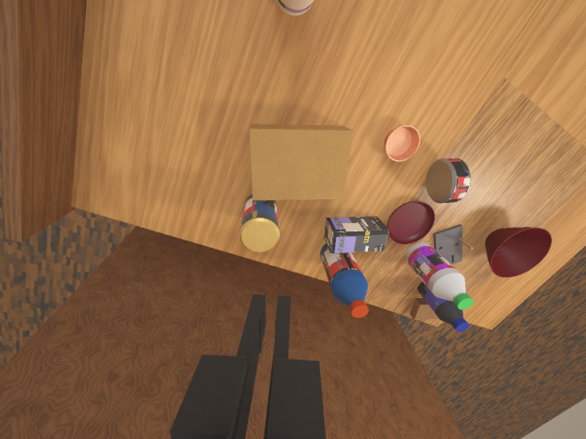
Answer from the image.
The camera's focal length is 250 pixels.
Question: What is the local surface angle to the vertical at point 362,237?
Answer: Approx. 90°

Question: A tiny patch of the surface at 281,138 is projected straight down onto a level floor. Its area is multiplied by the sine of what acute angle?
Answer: Approx. 90°

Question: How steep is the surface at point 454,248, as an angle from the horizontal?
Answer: Approx. 2°

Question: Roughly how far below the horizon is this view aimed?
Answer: Approx. 62°

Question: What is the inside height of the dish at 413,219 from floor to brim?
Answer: Approx. 1.3 cm

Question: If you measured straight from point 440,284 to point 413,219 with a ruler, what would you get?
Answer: Approx. 14.6 cm

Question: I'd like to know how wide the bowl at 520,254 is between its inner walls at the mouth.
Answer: Approx. 13.4 cm

